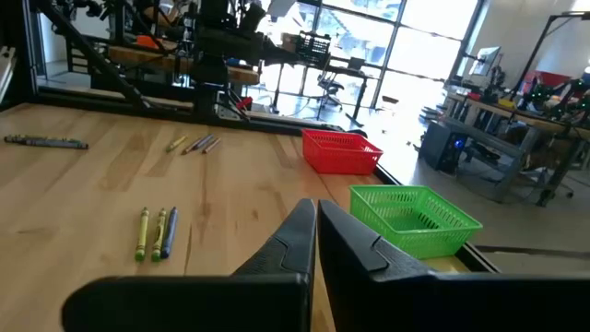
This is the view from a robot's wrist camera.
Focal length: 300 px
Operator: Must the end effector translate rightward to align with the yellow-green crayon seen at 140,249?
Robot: No
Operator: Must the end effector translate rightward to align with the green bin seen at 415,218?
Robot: Yes
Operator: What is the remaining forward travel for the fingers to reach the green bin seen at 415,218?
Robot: 12.8 inches ahead.
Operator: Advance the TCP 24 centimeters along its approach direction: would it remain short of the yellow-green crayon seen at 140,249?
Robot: No
